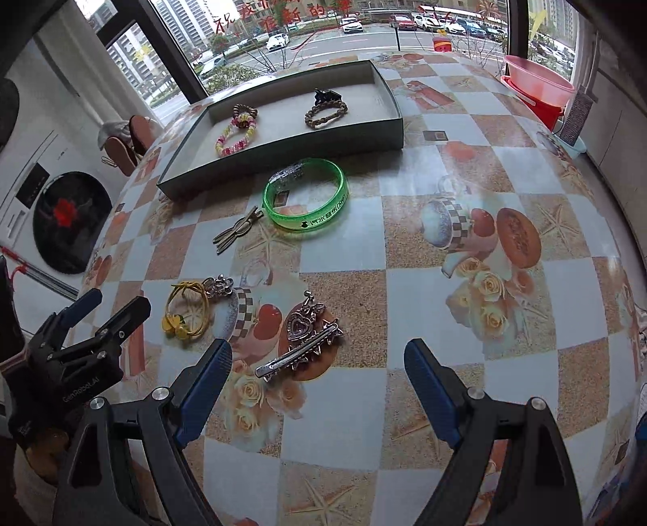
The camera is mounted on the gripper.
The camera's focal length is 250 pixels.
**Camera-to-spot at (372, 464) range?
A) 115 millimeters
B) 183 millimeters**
A

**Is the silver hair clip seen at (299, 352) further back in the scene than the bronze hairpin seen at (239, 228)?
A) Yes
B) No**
B

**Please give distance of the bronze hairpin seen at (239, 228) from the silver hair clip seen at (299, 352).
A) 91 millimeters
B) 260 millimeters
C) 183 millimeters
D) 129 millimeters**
D

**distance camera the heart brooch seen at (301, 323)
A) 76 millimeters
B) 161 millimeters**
B

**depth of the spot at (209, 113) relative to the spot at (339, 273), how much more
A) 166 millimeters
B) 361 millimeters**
A

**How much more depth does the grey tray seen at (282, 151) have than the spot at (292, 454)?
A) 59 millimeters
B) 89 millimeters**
B

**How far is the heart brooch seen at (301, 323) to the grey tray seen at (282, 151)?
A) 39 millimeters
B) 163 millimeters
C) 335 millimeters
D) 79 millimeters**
B

